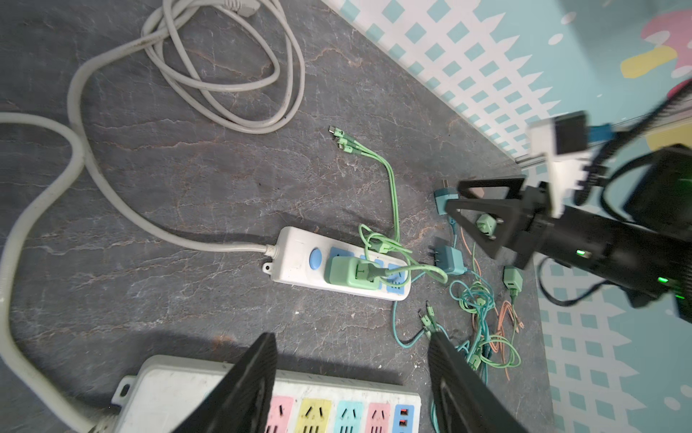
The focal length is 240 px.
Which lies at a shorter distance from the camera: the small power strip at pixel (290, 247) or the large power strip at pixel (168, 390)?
large power strip

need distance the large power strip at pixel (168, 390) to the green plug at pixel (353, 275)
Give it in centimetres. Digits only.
15.5

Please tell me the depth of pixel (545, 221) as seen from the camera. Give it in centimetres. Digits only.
24.1

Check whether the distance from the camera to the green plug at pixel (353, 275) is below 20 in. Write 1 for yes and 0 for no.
1

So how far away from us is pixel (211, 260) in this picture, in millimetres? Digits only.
226

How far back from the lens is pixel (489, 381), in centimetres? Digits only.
46.0

